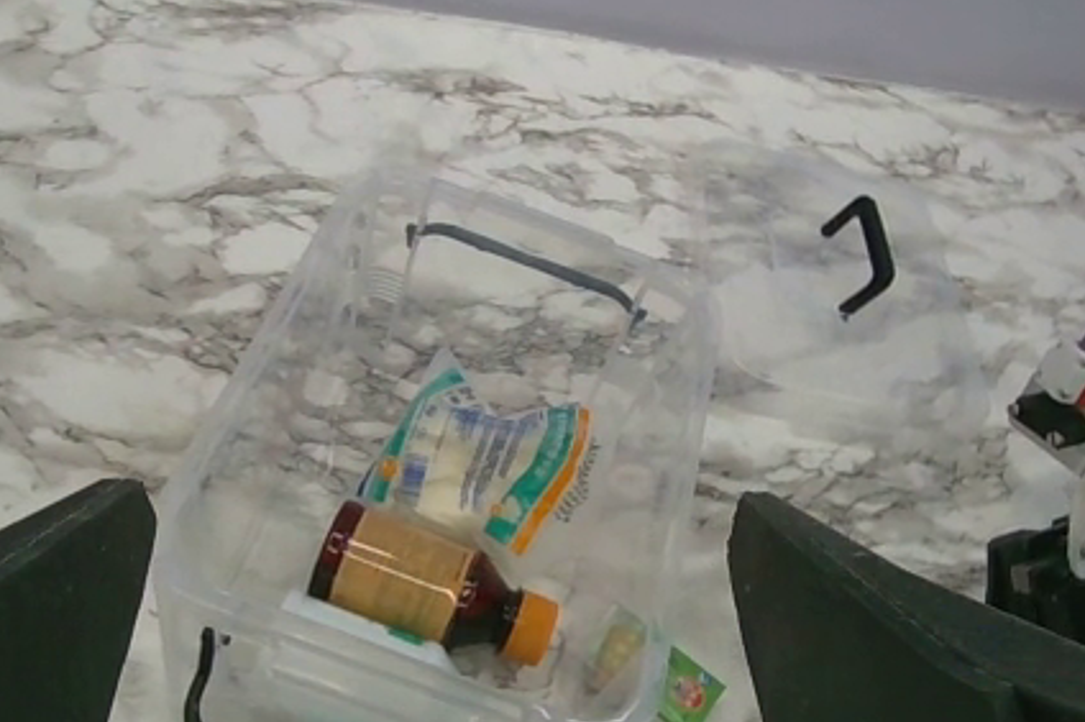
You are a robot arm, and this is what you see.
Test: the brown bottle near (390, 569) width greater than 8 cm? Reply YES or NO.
NO
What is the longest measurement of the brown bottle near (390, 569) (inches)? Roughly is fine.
Around 4 in, longest side.
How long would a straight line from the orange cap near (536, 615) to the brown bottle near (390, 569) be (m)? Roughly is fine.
approx 0.06 m
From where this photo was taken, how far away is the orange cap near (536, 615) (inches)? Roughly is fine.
Its depth is about 16 in.
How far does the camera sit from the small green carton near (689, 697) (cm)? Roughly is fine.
The depth is 42 cm.
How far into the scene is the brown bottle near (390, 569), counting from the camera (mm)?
The brown bottle near (390, 569) sits about 398 mm away.
